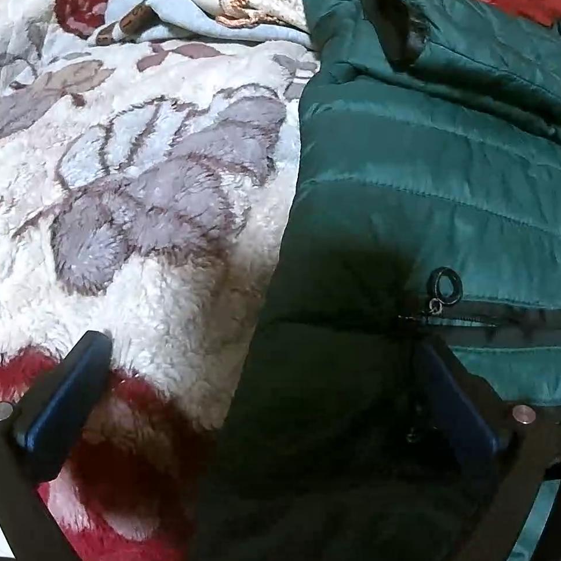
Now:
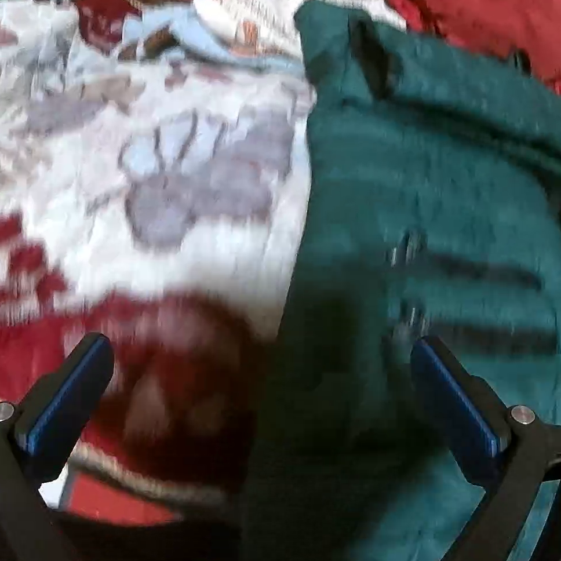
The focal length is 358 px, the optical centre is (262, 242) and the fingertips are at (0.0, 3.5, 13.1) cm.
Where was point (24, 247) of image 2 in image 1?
out of view
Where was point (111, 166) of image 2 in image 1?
[49, 174]
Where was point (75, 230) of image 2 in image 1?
out of view
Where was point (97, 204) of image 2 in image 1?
[26, 225]
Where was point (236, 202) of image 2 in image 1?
[181, 221]
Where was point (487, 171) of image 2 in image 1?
[542, 165]
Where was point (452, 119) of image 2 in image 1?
[492, 97]
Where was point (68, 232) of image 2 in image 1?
out of view
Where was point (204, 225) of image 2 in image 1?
[139, 255]
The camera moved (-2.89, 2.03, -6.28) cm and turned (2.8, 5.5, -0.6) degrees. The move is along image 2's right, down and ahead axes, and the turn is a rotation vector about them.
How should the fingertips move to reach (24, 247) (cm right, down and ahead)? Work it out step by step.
In image 1: out of view, so can't triangulate
Depth ≈ 17.6 cm
Right of the camera ≈ -13.9 cm
Down from the camera ≈ 0.3 cm
From the fingertips = (right, down, depth) - fingertips = (-13.9, 0.3, 17.6) - (0.0, 3.5, 13.1) = (-13.9, -3.2, 4.5) cm
Between the fingers? no
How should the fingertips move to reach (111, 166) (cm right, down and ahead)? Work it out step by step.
In image 1: (49, 174)
Lens distortion: too large to triangulate
Depth ≈ 21.7 cm
Right of the camera ≈ -9.9 cm
Down from the camera ≈ -5.0 cm
From the fingertips = (right, down, depth) - fingertips = (-9.9, -5.0, 21.7) - (0.0, 3.5, 13.1) = (-9.9, -8.5, 8.6) cm
Between the fingers? no
